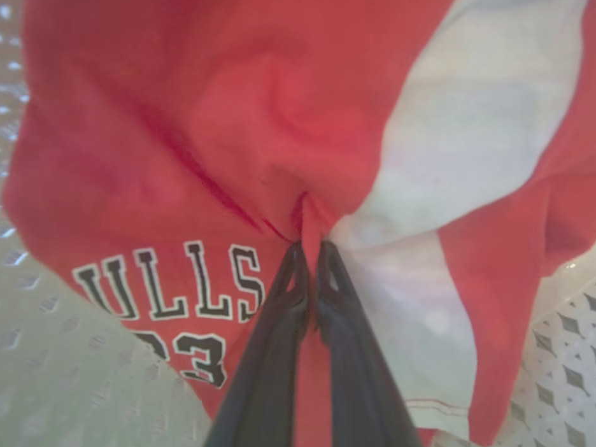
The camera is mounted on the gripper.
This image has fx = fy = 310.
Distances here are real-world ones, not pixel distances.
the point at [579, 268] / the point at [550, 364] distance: 4.1 cm
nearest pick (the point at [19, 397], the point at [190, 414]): The point at [19, 397]
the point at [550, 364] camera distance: 11.7 cm
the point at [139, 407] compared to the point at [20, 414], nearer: The point at [20, 414]
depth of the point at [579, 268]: 11.8 cm
